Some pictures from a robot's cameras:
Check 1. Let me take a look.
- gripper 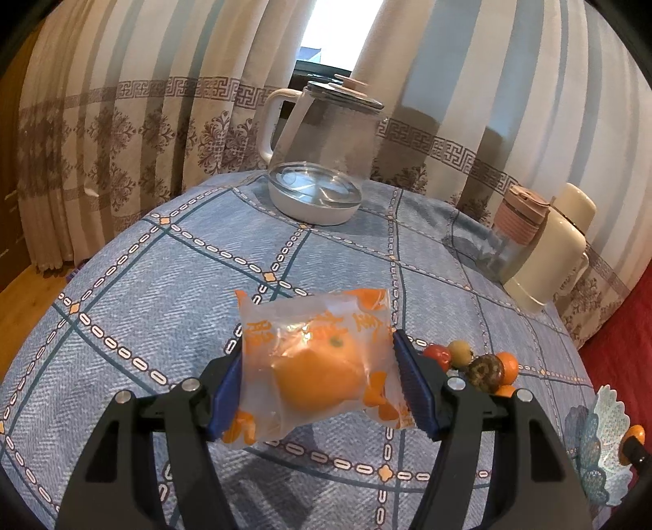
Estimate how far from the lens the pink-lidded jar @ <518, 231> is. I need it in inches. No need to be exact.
Roughly 13 in.
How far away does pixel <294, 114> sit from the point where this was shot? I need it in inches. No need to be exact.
I'd say 12 in.
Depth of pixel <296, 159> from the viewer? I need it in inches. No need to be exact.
I'd say 14 in.
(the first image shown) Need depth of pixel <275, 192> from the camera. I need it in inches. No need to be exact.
14 in or so.
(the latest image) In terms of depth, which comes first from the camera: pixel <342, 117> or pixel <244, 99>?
Pixel <342, 117> is the nearer one.
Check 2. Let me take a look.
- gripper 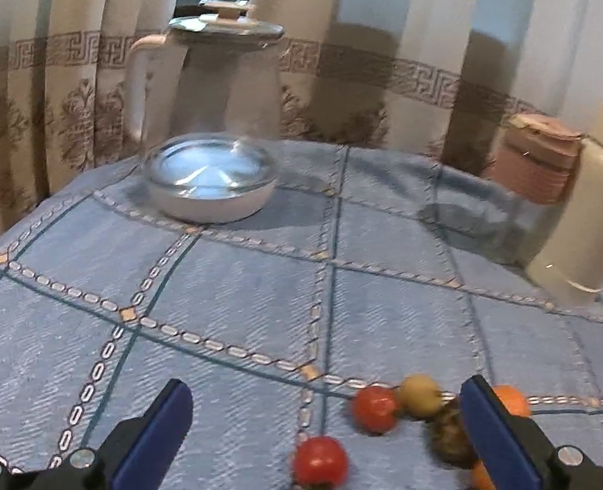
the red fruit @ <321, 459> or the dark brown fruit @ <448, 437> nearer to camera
The red fruit sits closer.
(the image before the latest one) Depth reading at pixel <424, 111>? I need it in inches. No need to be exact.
About 17 in from the camera.
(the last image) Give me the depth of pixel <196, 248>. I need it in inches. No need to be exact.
About 12 in.
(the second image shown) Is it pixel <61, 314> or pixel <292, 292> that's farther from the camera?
Pixel <292, 292>.
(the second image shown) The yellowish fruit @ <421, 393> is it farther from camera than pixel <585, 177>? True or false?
false
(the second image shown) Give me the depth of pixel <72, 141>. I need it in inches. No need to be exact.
Its depth is about 17 in.
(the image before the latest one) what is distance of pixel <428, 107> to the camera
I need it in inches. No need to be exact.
Maybe 17 in.
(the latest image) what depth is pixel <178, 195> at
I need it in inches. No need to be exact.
The depth is 13 in.
